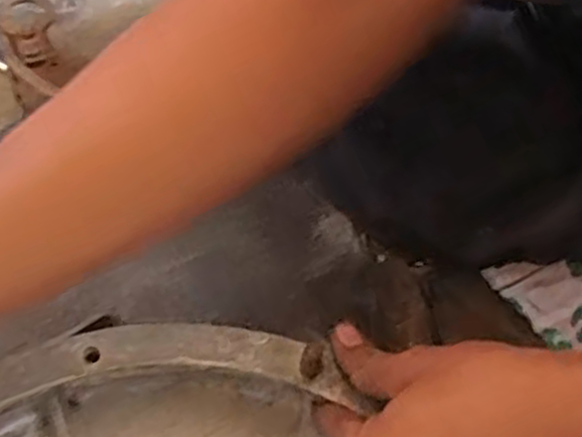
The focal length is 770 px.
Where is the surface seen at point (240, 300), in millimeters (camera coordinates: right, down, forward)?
(-32, 50, 474)

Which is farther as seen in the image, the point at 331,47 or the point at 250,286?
the point at 250,286

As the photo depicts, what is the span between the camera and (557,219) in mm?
415

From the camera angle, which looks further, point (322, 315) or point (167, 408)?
point (322, 315)

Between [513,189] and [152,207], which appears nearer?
[152,207]

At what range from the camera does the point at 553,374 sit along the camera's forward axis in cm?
28.6

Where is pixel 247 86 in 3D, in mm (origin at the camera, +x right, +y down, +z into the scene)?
(-18, -55, 312)

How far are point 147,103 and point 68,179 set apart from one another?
4.4 centimetres

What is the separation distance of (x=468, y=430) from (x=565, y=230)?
161 millimetres

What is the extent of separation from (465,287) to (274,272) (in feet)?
0.383

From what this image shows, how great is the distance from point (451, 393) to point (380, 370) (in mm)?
51

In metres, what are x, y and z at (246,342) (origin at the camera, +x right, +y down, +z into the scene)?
(-0.022, 0.060, 0.378)

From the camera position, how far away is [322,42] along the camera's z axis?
1.020ft

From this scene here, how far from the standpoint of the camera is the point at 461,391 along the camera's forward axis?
0.985ft

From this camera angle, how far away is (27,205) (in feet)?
0.992

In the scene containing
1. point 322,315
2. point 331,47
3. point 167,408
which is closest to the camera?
point 331,47

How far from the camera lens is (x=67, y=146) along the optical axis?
30.3cm

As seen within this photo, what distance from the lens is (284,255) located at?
492 millimetres

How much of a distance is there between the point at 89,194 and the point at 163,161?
0.108 ft

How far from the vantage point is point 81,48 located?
22.23 inches

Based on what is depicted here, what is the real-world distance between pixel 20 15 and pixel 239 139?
0.335 meters

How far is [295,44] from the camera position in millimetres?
309

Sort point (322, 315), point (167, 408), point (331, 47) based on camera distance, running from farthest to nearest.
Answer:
point (322, 315) → point (167, 408) → point (331, 47)
